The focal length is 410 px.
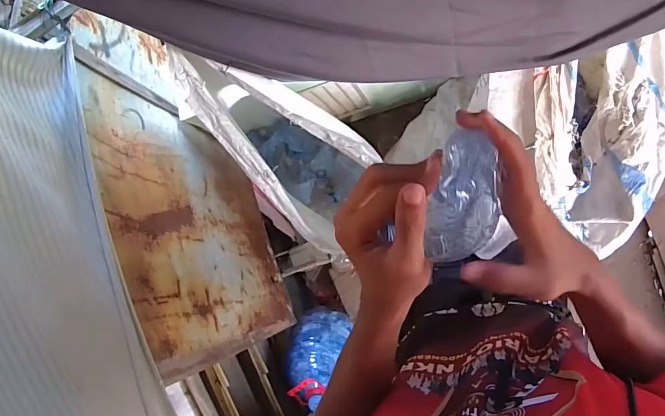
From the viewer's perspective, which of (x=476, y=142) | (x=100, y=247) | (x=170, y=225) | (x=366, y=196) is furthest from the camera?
(x=170, y=225)

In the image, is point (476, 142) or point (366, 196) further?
point (366, 196)

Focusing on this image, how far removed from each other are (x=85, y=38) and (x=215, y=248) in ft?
1.994

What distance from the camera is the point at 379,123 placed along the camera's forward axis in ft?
5.064

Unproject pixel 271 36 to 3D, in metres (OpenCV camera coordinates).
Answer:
(-0.103, -0.254, 0.587)

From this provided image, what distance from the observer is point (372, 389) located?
36.3 centimetres

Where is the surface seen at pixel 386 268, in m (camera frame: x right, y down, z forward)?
(0.037, 0.043, 0.285)

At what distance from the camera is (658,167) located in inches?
40.02

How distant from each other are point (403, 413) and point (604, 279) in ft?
0.707

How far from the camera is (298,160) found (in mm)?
1252

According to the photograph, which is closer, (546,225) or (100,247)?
(546,225)

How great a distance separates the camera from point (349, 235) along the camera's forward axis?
287 millimetres

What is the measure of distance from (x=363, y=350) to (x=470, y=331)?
18.7cm

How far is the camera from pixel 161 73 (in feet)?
3.288

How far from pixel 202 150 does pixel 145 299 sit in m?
0.538

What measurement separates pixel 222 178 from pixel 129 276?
0.610 meters

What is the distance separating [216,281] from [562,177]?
0.930 metres

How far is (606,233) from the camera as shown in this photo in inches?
41.25

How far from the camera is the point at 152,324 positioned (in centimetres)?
71.5

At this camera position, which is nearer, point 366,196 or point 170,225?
point 366,196

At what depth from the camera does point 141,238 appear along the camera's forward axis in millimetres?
768

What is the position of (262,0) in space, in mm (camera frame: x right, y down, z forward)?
(-106, -269, 498)

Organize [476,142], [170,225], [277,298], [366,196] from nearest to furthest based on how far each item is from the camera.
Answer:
[476,142], [366,196], [170,225], [277,298]
